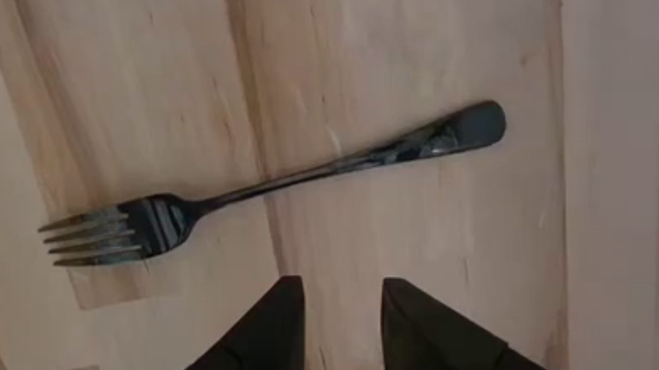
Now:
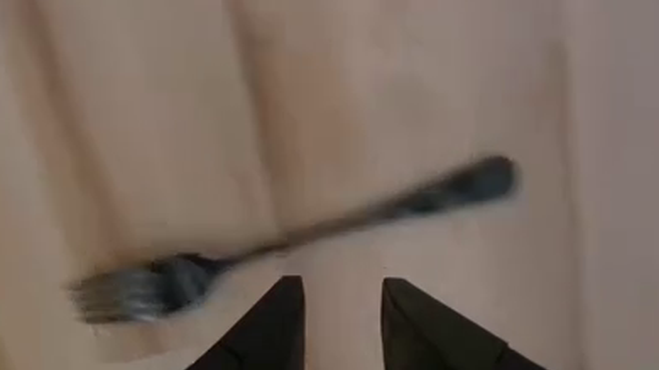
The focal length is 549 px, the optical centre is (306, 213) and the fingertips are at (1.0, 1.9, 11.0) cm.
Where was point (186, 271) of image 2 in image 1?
[165, 213]
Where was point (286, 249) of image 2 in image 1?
[267, 193]
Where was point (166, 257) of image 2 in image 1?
[143, 198]
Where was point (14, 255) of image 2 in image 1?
out of view
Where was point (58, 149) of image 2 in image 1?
[29, 85]
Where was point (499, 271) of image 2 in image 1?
[484, 219]
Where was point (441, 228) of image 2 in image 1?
[428, 174]
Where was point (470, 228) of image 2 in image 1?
[456, 174]
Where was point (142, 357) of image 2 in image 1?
[120, 302]
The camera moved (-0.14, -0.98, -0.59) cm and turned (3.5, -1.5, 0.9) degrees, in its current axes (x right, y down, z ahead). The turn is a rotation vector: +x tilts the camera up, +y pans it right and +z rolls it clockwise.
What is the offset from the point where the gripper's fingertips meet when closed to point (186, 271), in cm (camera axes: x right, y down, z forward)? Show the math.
Same point in image 1: (165, 213)
Lens distortion: small
Without the rotation = (165, 213) rotated by (-3.5, 1.5, -0.9) degrees = (180, 249)
Shift in y = 249 - 271 = -22 px
Pixels from centre = 249 - 213 = 36 px
Depth = (focal length * move down - pixels from centre * move ahead) / shift = (549 * (-0.98) - 36 * (-0.59)) / (-22) = (-538.02 - (-21.24)) / (-22) = -516.78 / (-22) = 23.5 cm
Right of the camera = (x - centre x) * depth / focal length = (186 - 306) * 23.5 / 549 = -5.1 cm
Down from the camera = (y - centre y) * depth / focal length = (271 - 213) * 23.5 / 549 = 2.5 cm
From the fingertips = (right, down, depth) - fingertips = (-5.1, 2.5, 23.5) - (1.0, 1.9, 11.0) = (-6.1, 0.6, 12.5) cm
Is that point where the fingertips would close? no
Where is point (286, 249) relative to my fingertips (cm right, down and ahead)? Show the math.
Same point in image 1: (267, 193)
Lens distortion: small
Without the rotation = (267, 193) rotated by (-3.5, 1.5, -0.9) degrees = (281, 227)
Shift in y = 227 - 249 = -22 px
Pixels from centre = 227 - 213 = 14 px
Depth = (focal length * move down - pixels from centre * move ahead) / shift = (549 * (-0.98) - 14 * (-0.59)) / (-22) = (-538.02 - (-8.26)) / (-22) = -529.76 / (-22) = 24.1 cm
Right of the camera = (x - centre x) * depth / focal length = (286 - 306) * 24.1 / 549 = -0.9 cm
Down from the camera = (y - centre y) * depth / focal length = (249 - 213) * 24.1 / 549 = 1.6 cm
From the fingertips = (right, down, depth) - fingertips = (-0.9, 1.6, 24.1) - (1.0, 1.9, 11.0) = (-1.9, -0.3, 13.1) cm
Is that point where the fingertips would close? no
